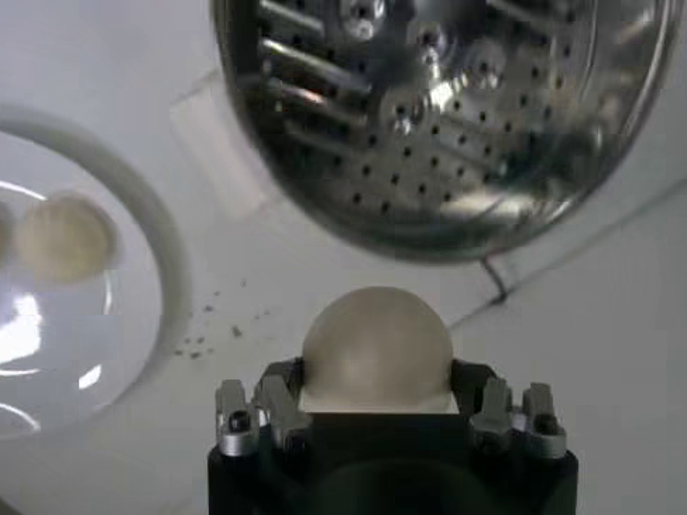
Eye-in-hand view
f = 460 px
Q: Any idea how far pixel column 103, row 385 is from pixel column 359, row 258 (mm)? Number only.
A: 328
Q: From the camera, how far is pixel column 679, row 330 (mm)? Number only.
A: 544
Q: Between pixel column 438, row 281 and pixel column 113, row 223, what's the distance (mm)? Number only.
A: 358
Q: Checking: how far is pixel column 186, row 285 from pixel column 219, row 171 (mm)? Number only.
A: 134
